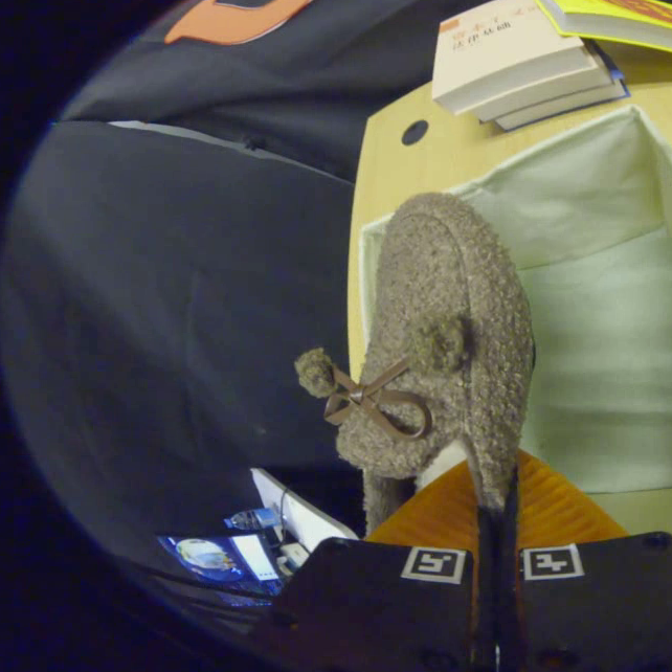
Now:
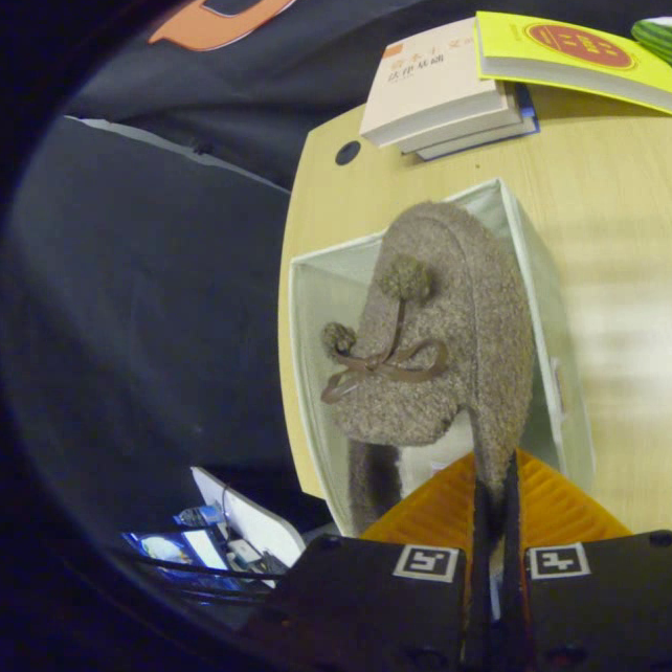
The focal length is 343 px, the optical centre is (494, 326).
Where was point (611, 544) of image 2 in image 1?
on the gripper
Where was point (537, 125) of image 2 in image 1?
[626, 89]
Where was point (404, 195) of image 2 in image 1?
[483, 169]
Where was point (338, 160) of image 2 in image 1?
[405, 141]
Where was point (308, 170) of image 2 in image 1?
[372, 156]
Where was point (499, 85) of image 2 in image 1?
[584, 42]
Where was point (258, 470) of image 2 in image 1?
[322, 471]
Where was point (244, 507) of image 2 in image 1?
[301, 509]
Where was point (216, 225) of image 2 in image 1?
[275, 220]
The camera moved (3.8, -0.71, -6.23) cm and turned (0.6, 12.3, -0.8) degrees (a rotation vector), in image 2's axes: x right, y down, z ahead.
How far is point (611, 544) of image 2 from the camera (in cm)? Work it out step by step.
Match in image 1: it moves with the camera, so can't triangulate
Depth by eye: about 6.5 cm
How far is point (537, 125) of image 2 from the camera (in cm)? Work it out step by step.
Match in image 1: (626, 89)
Lens distortion: too large to triangulate
Depth by eye: about 38.3 cm
